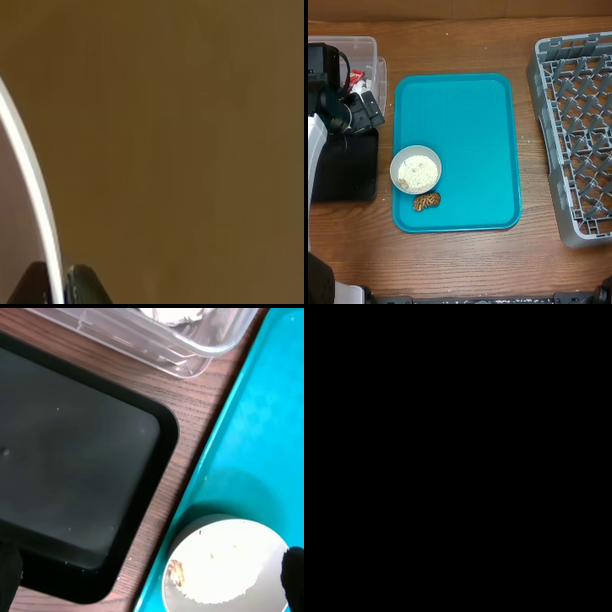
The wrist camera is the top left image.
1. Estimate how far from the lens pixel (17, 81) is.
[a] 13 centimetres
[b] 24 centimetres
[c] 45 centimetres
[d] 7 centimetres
[c]
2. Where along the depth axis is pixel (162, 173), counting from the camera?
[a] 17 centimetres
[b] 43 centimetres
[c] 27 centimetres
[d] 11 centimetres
[b]
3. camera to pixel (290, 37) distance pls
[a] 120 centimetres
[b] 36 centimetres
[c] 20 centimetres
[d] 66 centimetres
[b]
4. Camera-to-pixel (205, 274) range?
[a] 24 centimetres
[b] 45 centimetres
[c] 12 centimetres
[b]
